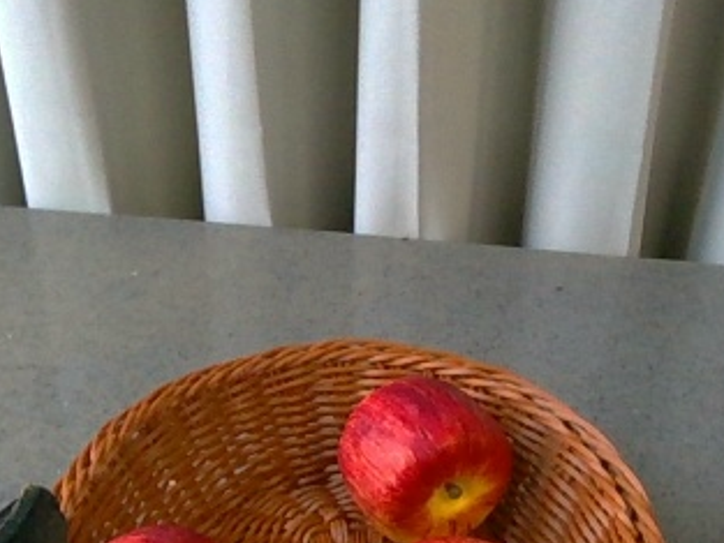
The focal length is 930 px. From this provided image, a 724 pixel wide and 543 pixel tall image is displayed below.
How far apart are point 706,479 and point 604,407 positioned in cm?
7.1

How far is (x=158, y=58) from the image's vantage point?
2.292ft

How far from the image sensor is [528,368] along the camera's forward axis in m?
0.554

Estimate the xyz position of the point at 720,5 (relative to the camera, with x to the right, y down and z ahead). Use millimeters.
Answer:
(241, -178, 634)

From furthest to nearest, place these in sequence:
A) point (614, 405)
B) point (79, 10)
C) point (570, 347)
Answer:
point (79, 10)
point (570, 347)
point (614, 405)

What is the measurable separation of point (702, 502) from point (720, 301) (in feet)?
0.716

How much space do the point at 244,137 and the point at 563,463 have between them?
1.245 ft

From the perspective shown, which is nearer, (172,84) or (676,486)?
(676,486)

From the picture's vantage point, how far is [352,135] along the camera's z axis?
713mm

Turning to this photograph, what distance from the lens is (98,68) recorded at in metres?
0.668

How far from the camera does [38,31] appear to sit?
64.8cm

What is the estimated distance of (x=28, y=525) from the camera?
88mm

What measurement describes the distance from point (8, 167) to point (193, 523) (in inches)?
18.39

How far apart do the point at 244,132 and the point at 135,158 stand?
0.350ft

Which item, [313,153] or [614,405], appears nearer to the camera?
[614,405]

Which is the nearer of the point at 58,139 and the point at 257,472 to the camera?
the point at 257,472

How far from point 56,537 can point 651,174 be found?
63.7cm

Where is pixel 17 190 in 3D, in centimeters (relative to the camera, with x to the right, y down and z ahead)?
(-29.1, -6.8, 77.8)

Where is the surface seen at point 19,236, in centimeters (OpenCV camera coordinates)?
(-26.4, -2.6, 70.8)

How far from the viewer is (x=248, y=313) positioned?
0.605m

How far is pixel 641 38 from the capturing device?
0.609 metres

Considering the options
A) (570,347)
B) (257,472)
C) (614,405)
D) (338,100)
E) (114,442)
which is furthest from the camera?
(338,100)

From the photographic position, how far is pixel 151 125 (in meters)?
0.723
